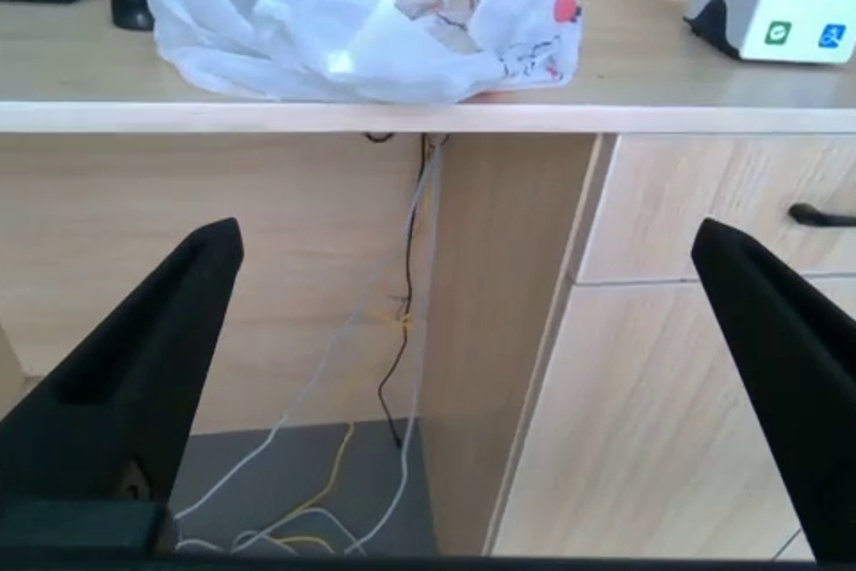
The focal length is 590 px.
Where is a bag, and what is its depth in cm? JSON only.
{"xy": [359, 18], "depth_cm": 25.4}
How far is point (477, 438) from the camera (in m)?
0.755
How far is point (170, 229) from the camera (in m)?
0.909
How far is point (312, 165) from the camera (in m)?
0.867
